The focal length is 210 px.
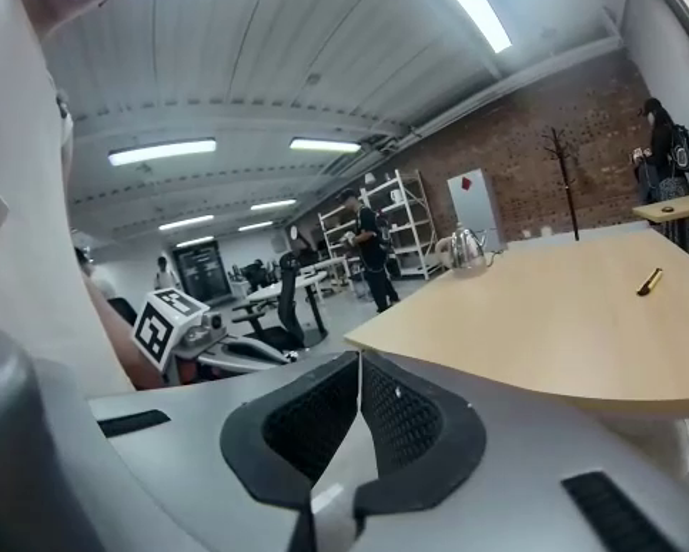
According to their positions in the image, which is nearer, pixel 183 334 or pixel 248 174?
pixel 183 334

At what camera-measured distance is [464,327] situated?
475 millimetres

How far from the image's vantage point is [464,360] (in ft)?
1.198

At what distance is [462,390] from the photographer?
349 mm

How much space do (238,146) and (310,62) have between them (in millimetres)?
1716

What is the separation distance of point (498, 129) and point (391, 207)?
80.59 inches

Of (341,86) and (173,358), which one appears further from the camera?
(341,86)

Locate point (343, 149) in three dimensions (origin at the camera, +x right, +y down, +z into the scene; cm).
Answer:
(-3.9, -189.5, 290.8)

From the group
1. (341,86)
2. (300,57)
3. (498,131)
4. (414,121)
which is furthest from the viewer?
(414,121)

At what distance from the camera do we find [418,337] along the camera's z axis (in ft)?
1.669

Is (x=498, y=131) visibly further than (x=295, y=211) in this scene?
No

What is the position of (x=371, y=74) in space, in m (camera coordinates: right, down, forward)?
(0.272, -2.222, 1.800)

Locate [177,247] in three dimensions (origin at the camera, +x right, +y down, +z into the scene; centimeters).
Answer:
(-386.3, -57.2, 432.8)

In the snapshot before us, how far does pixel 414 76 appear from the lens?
188.0 centimetres

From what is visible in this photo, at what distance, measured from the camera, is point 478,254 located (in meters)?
0.811

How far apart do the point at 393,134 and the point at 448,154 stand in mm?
970

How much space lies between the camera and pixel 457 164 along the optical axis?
286.0cm

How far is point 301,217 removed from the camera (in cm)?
543.1

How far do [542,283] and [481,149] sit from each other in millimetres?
3060

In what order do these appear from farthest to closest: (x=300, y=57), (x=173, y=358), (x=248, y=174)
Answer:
(x=248, y=174), (x=300, y=57), (x=173, y=358)

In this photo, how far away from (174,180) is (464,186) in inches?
178.82

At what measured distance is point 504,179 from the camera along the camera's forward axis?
2412 millimetres

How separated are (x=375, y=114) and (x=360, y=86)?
75.2cm
